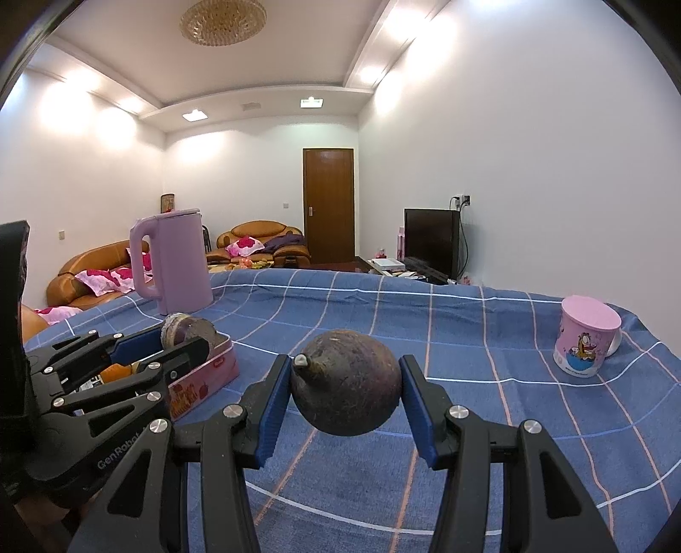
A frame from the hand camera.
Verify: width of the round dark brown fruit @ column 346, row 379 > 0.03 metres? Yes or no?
Yes.
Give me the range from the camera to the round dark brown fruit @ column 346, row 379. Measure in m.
0.092 metres.
